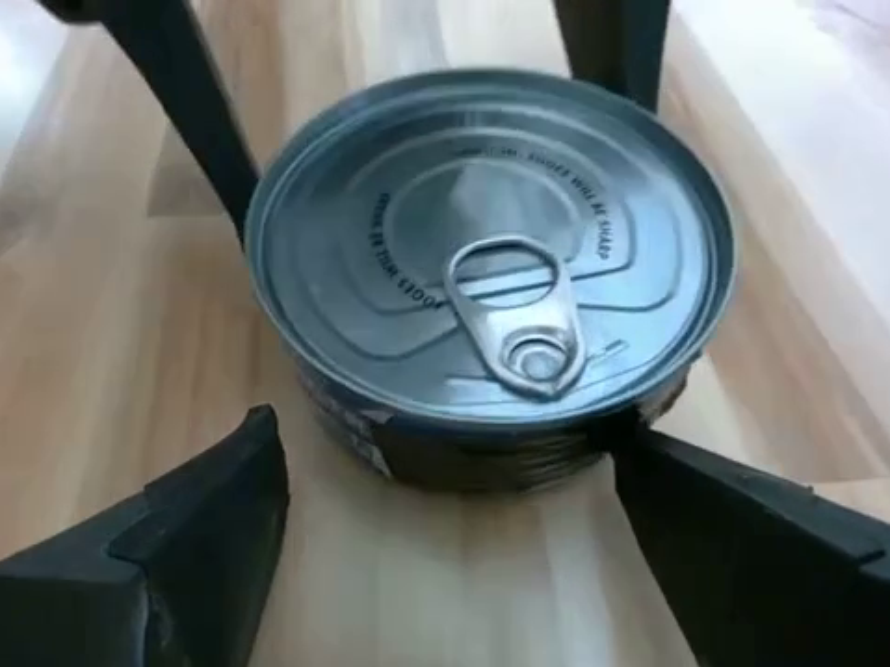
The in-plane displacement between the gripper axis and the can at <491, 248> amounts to 0 centimeters right and 3 centimeters up.
